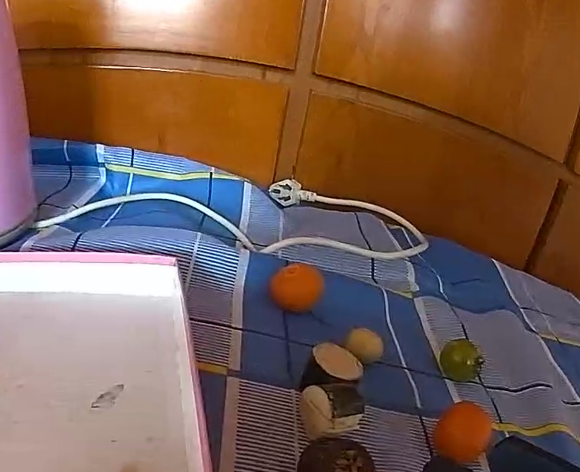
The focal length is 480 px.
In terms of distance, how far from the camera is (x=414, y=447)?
270mm

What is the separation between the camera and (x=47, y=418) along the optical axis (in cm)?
20.4

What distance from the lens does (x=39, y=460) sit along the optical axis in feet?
0.590

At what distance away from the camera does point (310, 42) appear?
1.699 ft

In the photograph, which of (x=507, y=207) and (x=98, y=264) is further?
(x=507, y=207)

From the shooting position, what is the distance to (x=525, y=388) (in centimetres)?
36.5

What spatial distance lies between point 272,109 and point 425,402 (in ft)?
1.188

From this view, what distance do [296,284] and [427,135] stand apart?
0.315 m

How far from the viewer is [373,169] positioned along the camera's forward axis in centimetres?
57.9

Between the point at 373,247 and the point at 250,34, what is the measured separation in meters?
0.266

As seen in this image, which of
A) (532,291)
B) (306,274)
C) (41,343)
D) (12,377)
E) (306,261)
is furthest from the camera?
(532,291)

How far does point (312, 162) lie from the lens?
0.570 meters

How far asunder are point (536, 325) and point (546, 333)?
0.62 inches

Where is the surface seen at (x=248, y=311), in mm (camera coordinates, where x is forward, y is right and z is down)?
(352, -31, 57)

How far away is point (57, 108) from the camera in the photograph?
0.501m

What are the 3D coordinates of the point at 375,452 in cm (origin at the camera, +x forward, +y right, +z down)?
(25.7, 5.5, 12.2)

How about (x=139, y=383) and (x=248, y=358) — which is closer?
(x=139, y=383)
